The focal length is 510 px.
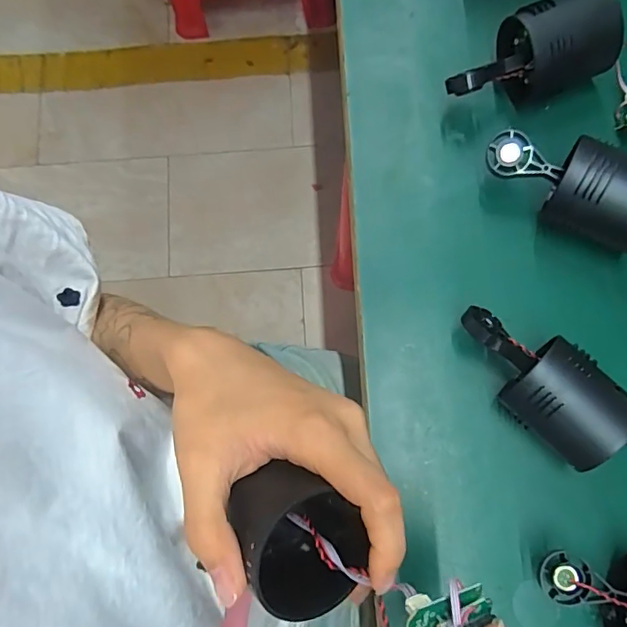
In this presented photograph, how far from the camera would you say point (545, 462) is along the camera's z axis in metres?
0.309

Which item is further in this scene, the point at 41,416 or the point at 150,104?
the point at 150,104

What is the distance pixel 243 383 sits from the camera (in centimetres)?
22.6

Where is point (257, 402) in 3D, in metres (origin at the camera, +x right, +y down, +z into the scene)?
(-0.023, 0.039, 0.216)

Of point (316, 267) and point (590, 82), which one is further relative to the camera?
point (316, 267)

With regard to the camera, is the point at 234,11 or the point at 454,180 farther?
the point at 234,11

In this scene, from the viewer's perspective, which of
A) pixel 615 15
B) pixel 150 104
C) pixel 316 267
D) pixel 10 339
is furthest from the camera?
pixel 150 104

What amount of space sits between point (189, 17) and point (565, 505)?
57.66 inches

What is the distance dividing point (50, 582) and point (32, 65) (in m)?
1.532

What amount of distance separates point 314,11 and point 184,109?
42.9 centimetres

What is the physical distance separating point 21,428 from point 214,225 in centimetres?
105.8

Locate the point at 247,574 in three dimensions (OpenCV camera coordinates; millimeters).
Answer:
(-24, 97, 183)

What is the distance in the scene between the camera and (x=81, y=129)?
1.307 m

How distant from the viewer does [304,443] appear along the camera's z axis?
20.0 centimetres

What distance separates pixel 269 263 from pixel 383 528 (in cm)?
102.4

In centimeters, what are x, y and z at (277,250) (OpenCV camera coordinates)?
(-7.4, -13.5, 118.2)

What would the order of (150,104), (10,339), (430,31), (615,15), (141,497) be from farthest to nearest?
(150,104)
(430,31)
(615,15)
(141,497)
(10,339)

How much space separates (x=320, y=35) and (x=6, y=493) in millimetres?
1345

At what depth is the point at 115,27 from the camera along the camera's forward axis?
1.472m

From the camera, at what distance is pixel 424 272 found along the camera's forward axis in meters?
0.353

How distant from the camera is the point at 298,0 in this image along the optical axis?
4.383 feet

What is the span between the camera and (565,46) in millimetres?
356

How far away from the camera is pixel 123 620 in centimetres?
25.5
